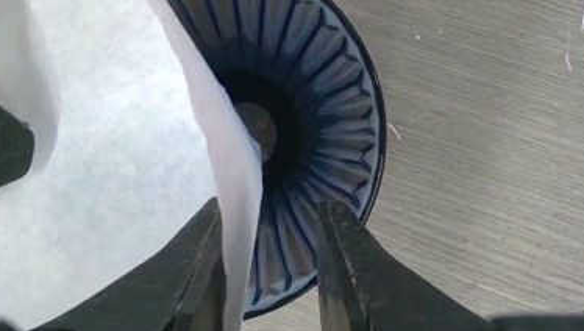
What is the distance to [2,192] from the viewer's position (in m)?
0.166

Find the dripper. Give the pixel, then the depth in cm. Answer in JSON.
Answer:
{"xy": [305, 78], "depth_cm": 19.1}

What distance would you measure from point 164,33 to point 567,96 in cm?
26.1

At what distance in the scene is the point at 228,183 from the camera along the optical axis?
15.3 cm

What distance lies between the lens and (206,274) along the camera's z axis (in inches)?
3.98

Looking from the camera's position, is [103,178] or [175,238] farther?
[103,178]

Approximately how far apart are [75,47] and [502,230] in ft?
0.863

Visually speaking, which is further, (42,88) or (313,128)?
(313,128)

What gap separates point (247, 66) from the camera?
206mm

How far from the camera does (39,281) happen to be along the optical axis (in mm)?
167

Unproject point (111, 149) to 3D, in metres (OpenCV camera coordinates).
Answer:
(-0.042, -0.004, 0.157)

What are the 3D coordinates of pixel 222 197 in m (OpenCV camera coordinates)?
(-0.015, 0.007, 0.150)

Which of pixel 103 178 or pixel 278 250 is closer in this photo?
pixel 103 178

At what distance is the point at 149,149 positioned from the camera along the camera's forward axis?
154mm

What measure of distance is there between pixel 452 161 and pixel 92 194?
0.235 meters

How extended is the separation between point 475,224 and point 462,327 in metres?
0.286

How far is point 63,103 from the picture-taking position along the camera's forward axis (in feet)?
0.514

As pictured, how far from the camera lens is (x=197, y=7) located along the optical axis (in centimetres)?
18.3
